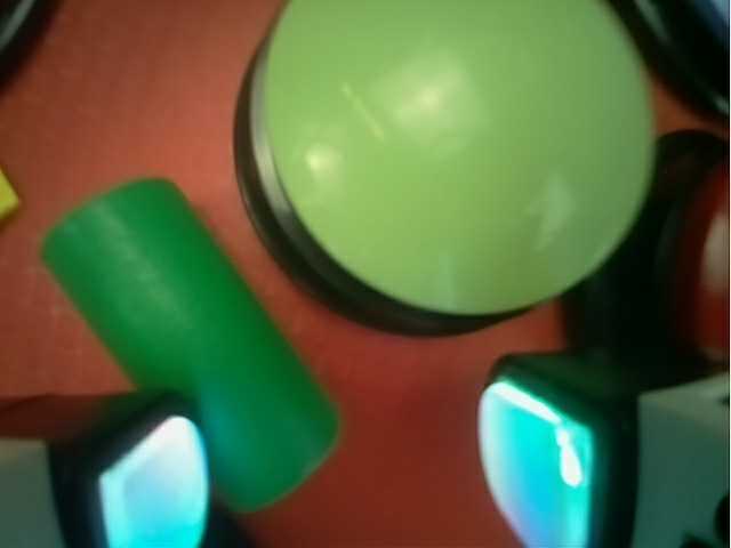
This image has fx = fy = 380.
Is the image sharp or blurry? Somewhat blurry.
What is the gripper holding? The gripper doesn't seem to be holding anything.
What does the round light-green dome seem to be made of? It seems to be made of glossy plastic.
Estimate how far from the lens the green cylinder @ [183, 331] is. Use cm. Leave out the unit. 7.7
